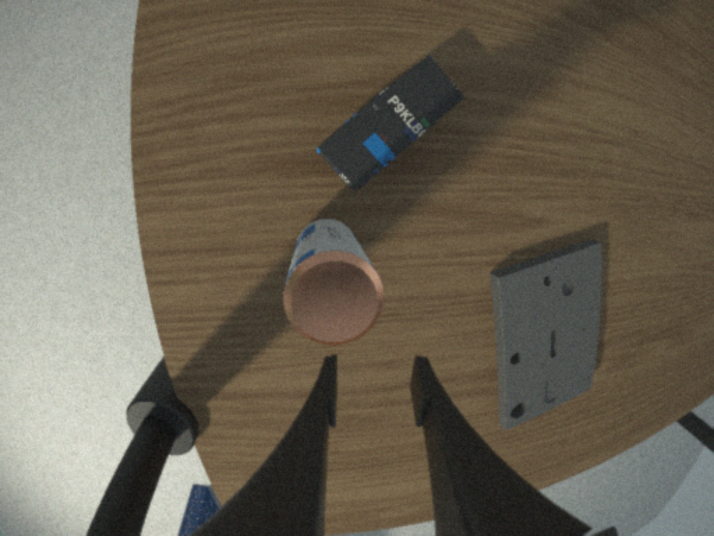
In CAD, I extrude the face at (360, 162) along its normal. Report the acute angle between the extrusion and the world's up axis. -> Approximately 0°.
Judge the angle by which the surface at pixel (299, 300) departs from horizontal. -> Approximately 1°.
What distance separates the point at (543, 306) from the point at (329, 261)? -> Approximately 27 cm.
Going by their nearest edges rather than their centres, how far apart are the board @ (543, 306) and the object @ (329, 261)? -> Approximately 14 cm.
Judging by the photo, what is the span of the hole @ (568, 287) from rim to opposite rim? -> Approximately 2 cm.
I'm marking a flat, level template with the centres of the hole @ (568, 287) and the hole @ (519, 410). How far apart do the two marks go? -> Approximately 16 cm.
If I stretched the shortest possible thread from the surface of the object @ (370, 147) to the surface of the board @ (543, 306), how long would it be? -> Approximately 15 cm.
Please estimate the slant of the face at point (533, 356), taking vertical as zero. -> Approximately 90°.
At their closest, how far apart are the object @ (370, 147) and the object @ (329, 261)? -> Approximately 3 cm.
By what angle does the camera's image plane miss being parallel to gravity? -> Approximately 73°.
